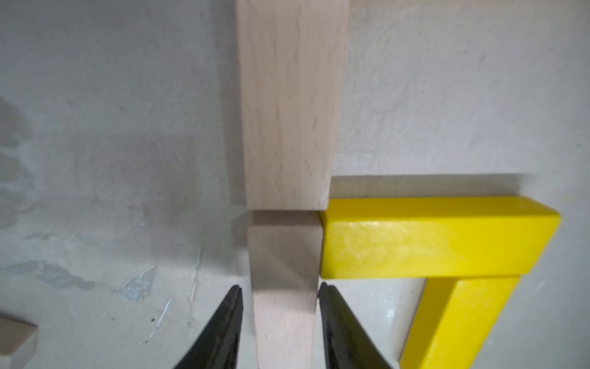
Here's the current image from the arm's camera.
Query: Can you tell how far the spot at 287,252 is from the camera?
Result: In this image, the depth of the spot at 287,252 is roughly 3.1 inches.
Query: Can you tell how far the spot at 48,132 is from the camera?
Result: In this image, the depth of the spot at 48,132 is roughly 2.9 inches.
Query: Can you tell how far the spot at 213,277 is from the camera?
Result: In this image, the depth of the spot at 213,277 is roughly 4.1 inches.
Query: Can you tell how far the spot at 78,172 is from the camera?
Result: In this image, the depth of the spot at 78,172 is roughly 3.2 inches.
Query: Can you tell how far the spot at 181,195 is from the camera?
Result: In this image, the depth of the spot at 181,195 is roughly 3.4 inches.
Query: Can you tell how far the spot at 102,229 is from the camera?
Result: In this image, the depth of the spot at 102,229 is roughly 3.6 inches.
